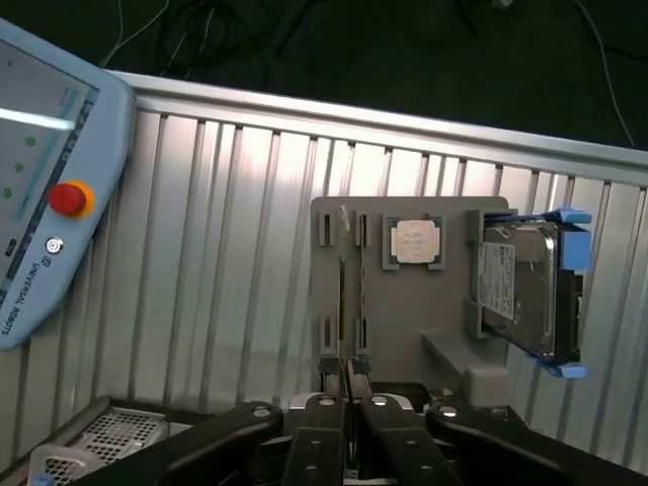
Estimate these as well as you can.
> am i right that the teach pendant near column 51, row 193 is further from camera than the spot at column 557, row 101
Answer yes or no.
no
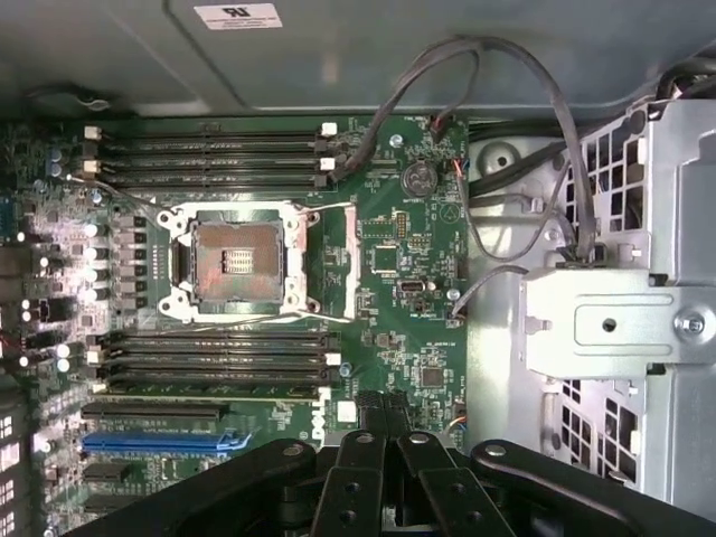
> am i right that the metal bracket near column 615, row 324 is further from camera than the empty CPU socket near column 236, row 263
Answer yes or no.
no
